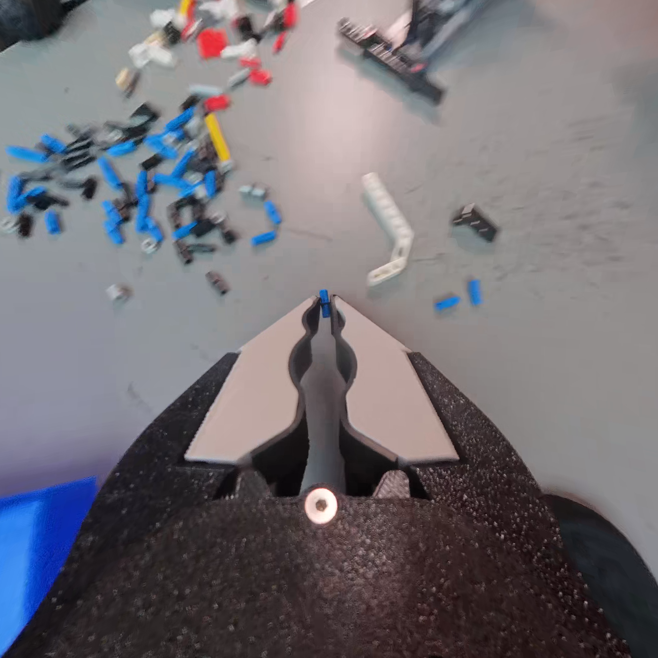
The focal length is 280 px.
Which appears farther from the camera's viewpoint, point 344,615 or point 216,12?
point 216,12

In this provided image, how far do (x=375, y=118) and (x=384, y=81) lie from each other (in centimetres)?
3.8

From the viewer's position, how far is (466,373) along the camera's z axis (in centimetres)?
17.0

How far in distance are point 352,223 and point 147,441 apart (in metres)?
0.169

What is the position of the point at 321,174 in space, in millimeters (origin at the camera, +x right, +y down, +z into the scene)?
(-5, -110, 197)

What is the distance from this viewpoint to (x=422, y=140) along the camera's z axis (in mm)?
208

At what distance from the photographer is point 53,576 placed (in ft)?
0.323

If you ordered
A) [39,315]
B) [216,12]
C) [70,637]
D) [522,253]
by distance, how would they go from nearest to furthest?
1. [70,637]
2. [39,315]
3. [522,253]
4. [216,12]

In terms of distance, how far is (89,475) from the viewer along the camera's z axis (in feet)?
0.474

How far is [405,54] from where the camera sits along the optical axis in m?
0.206

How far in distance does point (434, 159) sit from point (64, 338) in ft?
0.887

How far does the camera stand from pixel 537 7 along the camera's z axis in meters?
0.247

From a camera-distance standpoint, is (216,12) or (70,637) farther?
(216,12)

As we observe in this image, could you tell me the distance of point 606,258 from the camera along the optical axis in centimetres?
19.3

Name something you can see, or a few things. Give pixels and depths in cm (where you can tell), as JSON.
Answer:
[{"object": "white bent beam", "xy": [390, 228], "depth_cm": 18.8}, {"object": "small blue pin", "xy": [324, 309]}]

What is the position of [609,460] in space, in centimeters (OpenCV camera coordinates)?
(16.5, 7.7, 16.2)

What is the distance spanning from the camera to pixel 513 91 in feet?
0.733

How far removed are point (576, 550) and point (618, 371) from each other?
0.111 m
